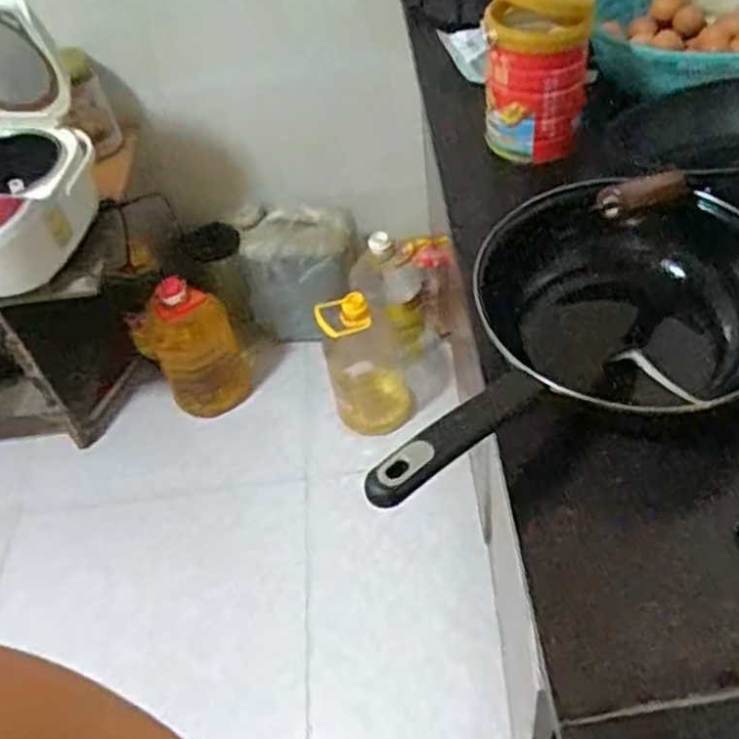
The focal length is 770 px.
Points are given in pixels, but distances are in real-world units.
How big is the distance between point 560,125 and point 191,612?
116.0cm

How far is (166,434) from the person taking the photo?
5.863ft

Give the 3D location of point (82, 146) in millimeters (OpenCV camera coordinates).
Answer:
(-525, -413, 1456)

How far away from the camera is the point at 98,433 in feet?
5.938

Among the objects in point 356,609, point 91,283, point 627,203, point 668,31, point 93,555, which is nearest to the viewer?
point 627,203

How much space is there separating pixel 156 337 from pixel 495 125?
97.5cm

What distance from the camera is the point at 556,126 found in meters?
0.965

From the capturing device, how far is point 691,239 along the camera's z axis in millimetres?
820

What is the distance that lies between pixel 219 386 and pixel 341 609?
0.565m

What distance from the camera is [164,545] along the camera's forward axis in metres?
1.656

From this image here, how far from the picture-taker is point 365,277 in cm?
160.4

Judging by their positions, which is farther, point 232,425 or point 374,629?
point 232,425

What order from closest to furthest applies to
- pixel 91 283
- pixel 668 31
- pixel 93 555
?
pixel 668 31 → pixel 91 283 → pixel 93 555

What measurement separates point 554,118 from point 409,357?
0.924 m

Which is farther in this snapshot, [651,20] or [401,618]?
[401,618]

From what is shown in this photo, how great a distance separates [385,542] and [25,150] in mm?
1020

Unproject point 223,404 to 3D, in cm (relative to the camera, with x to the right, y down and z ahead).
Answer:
(-32.6, 7.6, 178.6)

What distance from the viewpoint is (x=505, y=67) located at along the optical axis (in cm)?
90.3

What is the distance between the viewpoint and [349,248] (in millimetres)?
1668

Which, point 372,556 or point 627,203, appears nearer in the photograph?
point 627,203

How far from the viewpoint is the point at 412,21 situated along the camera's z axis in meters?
1.543

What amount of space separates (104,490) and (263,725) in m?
0.630

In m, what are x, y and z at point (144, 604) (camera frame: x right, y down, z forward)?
(-0.442, 0.464, 1.604)
